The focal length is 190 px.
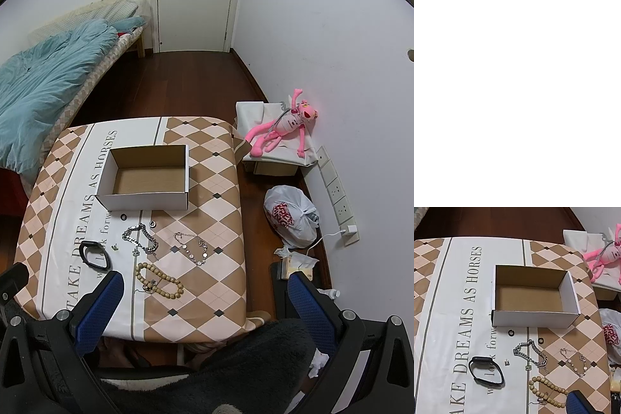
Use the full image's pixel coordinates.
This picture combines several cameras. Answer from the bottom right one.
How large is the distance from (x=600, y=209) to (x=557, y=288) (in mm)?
1051

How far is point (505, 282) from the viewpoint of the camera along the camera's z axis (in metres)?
0.456

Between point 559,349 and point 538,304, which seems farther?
point 538,304

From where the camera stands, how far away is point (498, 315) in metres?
0.363

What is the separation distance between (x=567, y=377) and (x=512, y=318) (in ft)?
0.570

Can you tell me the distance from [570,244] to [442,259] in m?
0.791

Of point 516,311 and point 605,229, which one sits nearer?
point 516,311

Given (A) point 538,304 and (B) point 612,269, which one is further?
(B) point 612,269

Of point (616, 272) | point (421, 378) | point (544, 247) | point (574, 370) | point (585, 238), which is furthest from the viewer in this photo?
point (585, 238)

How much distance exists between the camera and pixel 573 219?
151.7 cm

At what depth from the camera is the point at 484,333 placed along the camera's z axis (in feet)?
1.286

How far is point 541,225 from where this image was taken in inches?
56.84

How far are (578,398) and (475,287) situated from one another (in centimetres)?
39.6

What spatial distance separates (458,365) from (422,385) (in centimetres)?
8.8

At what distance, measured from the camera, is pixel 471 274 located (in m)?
0.471

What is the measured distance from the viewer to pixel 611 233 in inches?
38.75

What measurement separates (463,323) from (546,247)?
36.8cm

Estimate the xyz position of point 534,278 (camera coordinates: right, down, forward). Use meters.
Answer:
(0.043, -0.080, 0.451)

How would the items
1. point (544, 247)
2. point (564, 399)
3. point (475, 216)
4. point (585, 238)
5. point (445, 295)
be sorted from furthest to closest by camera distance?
point (475, 216), point (585, 238), point (544, 247), point (445, 295), point (564, 399)

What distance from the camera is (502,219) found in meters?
1.413

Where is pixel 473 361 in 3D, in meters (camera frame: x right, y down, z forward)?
(-0.085, 0.099, 0.341)

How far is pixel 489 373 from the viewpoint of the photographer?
0.349 metres

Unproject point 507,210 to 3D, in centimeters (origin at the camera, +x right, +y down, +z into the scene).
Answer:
(-6.0, -92.4, 150.8)
